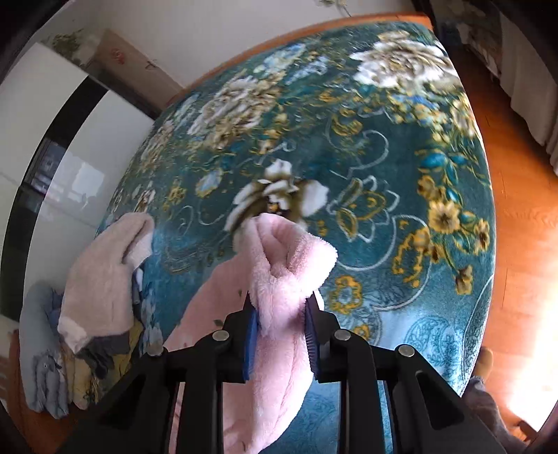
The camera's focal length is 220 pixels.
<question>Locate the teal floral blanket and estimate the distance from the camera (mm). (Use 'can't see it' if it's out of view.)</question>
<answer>(401, 115), 230 millimetres</answer>
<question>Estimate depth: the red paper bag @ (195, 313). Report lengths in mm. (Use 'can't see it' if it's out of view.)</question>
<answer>can't see it</answer>
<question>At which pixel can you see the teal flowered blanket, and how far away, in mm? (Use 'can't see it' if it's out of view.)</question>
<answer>(384, 140), 234 millimetres</answer>
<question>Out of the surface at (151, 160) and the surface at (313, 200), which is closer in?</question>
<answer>The surface at (313, 200)</answer>
